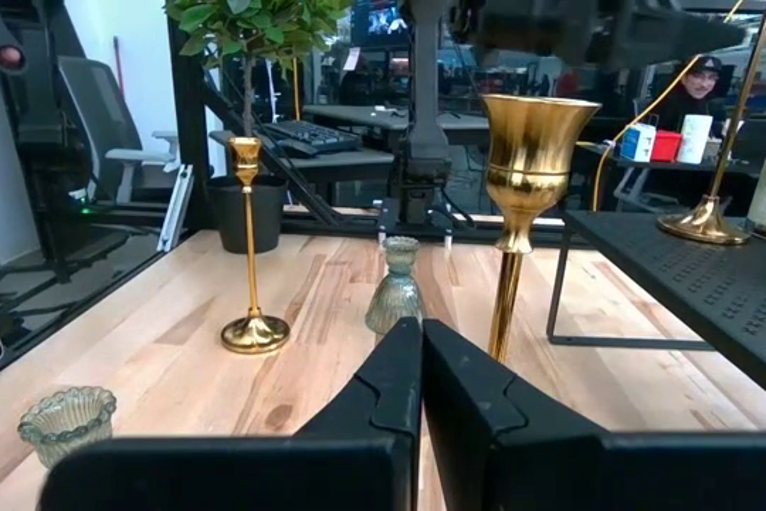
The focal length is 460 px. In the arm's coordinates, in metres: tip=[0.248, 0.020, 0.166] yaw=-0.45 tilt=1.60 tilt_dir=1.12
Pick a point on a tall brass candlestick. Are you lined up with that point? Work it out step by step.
Tall brass candlestick: at (256, 334)
Going straight down, the gripper lands: below the picture
Error right in the picture ≈ -0.132 m
Error up in the picture ≈ 0.304 m
Picture right, in the arm's axes = (cos(yaw), sin(yaw)) = (cos(-0.45), sin(-0.45)) = (0.900, -0.435)
Picture up, in the arm's axes = (-sin(yaw), cos(yaw)) = (0.435, 0.900)
Move = error right × picture right + error up × picture up = -0.132 × (0.900, -0.435) + 0.304 × (0.435, 0.900) = (0.013, 0.331) m
Goal = tip + move = (0.248, 0.020) + (0.013, 0.331) = (0.261, 0.351) m
Length of the move = √(0.013² + 0.331²) = 0.331 m
Lined up (within 0.02 m)? 0.331 ≥ 0.02, so no
